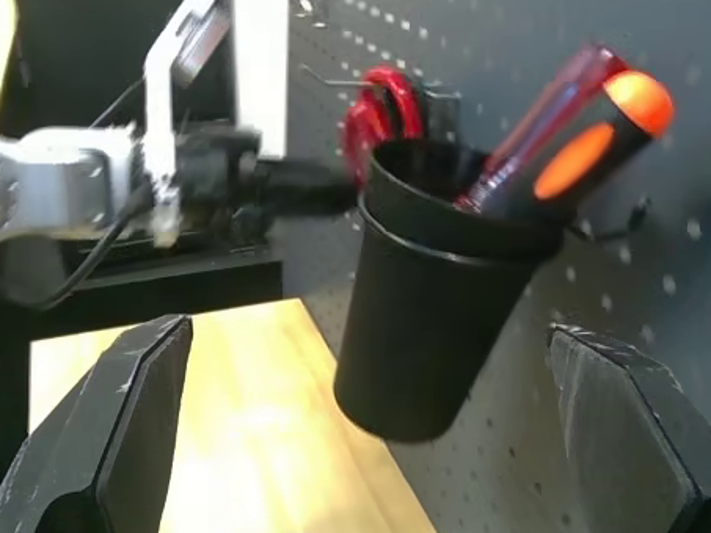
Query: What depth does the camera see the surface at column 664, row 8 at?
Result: 23.8 cm
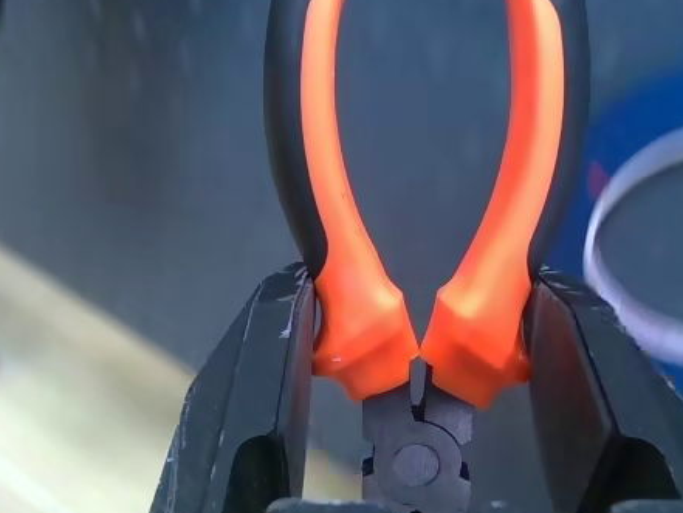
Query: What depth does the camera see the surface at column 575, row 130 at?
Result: 10.3 cm
